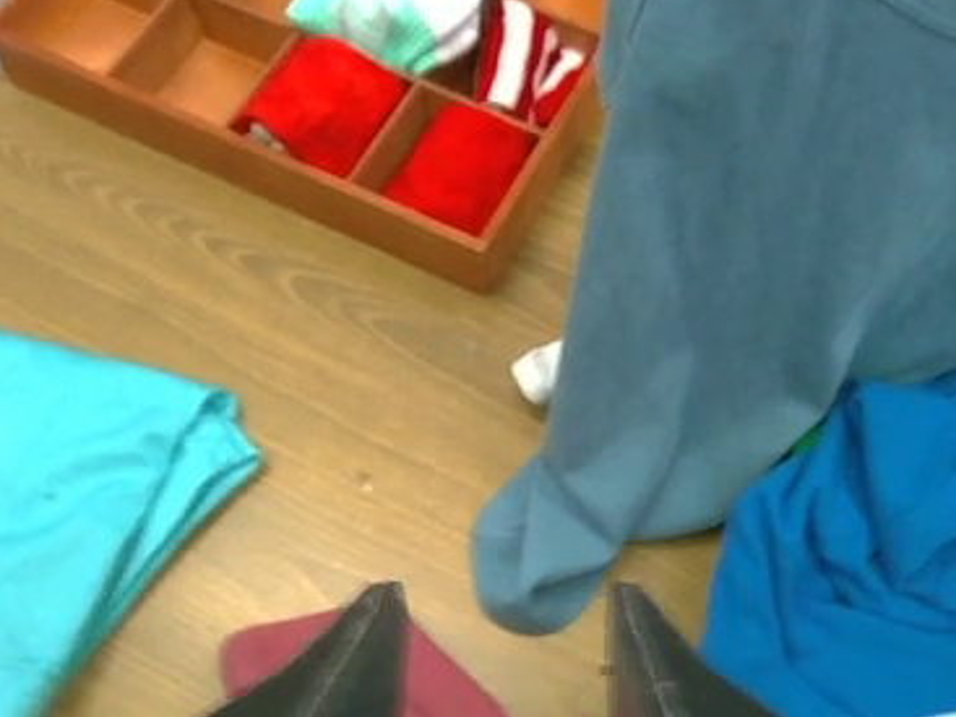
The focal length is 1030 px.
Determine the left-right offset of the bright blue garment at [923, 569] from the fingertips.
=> 19 cm to the right
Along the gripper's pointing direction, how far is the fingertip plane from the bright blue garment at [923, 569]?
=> 21 cm
